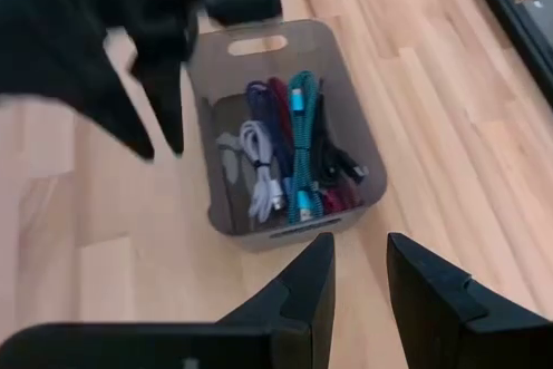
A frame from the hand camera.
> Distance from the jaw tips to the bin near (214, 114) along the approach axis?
Approximately 0.288 meters.
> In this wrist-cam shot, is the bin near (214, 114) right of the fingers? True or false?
False.
